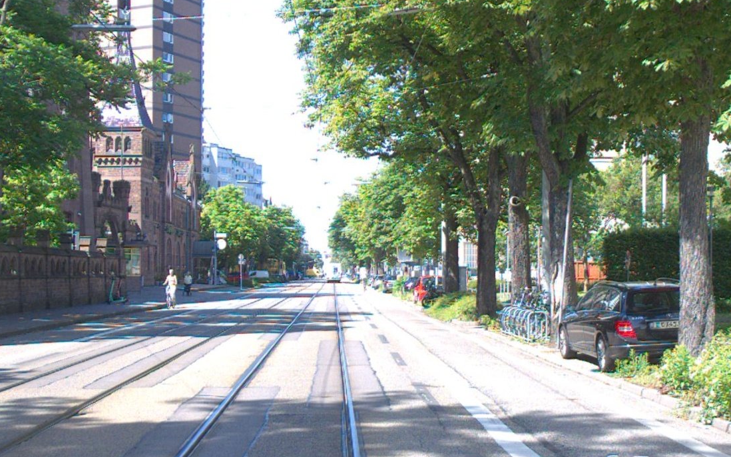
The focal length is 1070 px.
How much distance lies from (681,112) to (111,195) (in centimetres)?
6681

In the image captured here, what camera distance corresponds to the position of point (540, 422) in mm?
11140

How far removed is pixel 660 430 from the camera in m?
10.6

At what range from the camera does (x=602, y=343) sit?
1810 cm

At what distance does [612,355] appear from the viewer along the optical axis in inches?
703

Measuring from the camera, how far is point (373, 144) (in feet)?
142

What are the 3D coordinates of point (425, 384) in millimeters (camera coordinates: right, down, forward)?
(817, 2037, 14663)

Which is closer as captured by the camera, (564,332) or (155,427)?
(155,427)

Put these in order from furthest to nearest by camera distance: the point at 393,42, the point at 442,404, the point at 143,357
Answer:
the point at 393,42
the point at 143,357
the point at 442,404

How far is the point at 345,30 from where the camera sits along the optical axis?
29.9 m

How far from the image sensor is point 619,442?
987 centimetres

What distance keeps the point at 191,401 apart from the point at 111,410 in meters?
1.18

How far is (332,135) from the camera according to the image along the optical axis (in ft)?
126

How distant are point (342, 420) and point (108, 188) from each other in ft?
226

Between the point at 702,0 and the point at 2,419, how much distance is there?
378 inches

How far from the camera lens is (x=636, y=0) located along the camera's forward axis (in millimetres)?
13023

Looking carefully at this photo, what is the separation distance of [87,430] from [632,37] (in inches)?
360

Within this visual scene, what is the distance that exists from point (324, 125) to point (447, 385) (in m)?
29.1

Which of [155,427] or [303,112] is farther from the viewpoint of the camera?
[303,112]

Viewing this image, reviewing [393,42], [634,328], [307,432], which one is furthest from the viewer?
[393,42]

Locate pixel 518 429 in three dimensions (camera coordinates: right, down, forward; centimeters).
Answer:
(153, 192, 1071)

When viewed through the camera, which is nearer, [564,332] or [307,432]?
[307,432]

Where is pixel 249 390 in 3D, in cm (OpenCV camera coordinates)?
(-149, 198, 1378)
